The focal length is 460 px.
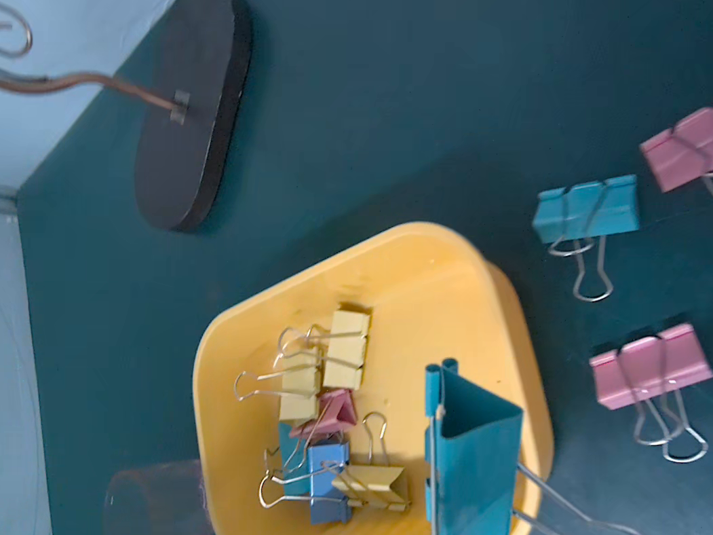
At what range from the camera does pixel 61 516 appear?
603 millimetres

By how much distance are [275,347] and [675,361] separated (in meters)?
0.281

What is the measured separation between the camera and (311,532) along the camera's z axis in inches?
12.58

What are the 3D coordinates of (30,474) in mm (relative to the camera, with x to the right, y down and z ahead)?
(-428, 262, 662)

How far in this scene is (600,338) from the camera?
0.231 meters

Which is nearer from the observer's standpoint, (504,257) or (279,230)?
(504,257)

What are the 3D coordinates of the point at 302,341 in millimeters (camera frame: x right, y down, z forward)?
(-37, 52, 345)

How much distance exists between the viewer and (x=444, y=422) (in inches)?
4.28

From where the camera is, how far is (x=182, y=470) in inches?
14.96

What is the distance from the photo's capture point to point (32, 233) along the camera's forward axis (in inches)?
28.75

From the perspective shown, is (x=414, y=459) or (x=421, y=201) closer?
(x=414, y=459)

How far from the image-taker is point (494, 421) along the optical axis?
104 millimetres

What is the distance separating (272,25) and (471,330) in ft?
1.040

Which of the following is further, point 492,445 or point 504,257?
point 504,257

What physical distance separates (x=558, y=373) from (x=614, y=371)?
0.110 ft

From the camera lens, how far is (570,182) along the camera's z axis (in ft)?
0.826

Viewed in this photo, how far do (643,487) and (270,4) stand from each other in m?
0.453

